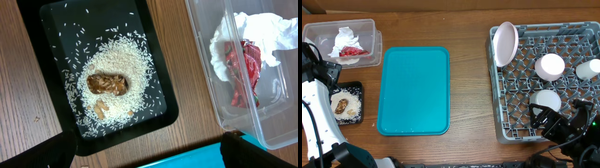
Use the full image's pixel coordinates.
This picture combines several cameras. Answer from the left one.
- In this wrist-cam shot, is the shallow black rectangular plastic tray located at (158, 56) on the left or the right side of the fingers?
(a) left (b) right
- b
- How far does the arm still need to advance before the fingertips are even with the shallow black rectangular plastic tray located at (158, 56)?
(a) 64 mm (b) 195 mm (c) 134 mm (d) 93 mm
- b
